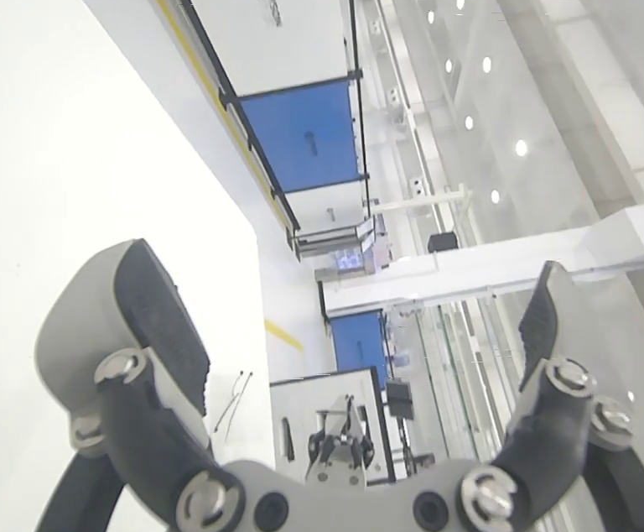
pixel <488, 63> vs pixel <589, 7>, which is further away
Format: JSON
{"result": "pixel <488, 63>"}

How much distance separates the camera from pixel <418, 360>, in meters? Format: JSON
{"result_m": 4.64}

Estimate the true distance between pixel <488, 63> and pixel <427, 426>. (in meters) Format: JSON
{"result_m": 4.55}

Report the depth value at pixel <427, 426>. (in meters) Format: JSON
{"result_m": 4.50}

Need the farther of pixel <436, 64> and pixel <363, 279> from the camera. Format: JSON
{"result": "pixel <436, 64>"}

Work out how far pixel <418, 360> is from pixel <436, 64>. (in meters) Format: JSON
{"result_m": 4.19}

